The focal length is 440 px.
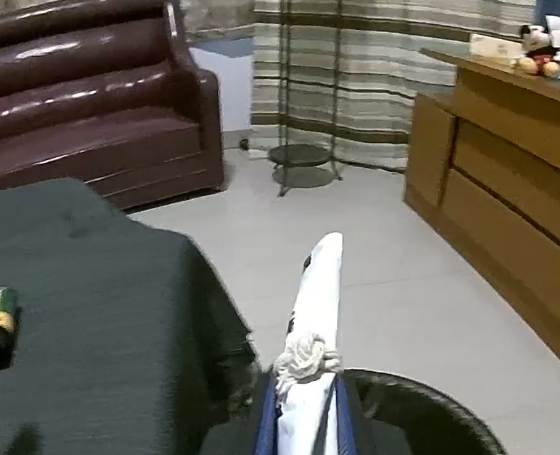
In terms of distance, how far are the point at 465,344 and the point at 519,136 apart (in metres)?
0.563

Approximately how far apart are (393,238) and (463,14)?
3.278 feet

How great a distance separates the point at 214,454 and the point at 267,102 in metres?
2.164

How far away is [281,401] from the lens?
10.6cm

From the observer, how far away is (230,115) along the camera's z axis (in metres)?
2.291

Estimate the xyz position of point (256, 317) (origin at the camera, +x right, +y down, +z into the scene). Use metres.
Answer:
(-0.066, 0.242, 1.177)

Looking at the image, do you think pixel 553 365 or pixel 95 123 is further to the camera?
pixel 95 123

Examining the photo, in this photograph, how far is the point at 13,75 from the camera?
1688 millimetres

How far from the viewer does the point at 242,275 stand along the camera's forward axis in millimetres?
1348

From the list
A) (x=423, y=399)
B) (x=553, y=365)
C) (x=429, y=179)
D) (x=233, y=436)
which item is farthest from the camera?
(x=429, y=179)

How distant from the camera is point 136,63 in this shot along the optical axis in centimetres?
195.7

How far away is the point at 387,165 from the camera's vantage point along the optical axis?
2049 millimetres

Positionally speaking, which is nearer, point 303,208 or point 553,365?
point 553,365

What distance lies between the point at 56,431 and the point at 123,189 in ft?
5.225

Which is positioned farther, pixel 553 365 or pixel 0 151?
pixel 0 151

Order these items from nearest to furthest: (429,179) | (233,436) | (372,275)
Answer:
(233,436) → (372,275) → (429,179)

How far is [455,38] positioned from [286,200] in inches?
39.43

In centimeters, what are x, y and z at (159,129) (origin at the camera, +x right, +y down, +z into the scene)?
(-47.9, -40.0, 168.6)

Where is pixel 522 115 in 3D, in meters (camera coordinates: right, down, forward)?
(0.602, -0.302, 0.967)

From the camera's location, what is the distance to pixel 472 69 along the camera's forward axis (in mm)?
1082

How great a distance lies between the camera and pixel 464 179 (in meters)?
1.314

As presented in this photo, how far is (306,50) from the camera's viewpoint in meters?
1.879

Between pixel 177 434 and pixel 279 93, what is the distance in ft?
6.564
